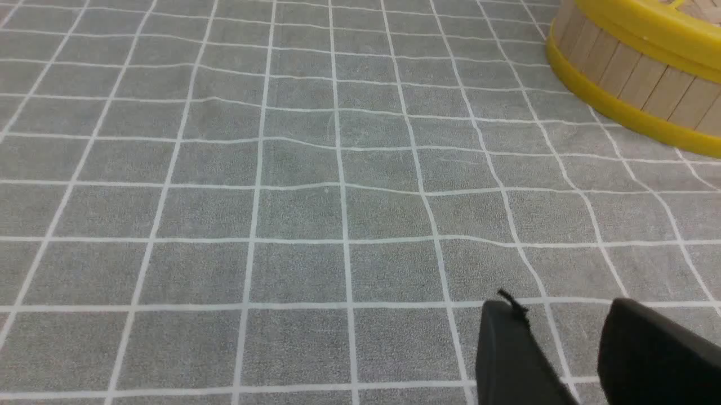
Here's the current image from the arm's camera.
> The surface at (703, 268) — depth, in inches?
11
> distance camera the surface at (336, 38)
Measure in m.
0.42
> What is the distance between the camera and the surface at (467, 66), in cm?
41
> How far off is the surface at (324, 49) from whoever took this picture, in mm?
403
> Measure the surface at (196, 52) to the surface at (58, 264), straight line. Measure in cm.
20
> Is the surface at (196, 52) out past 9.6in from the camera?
yep
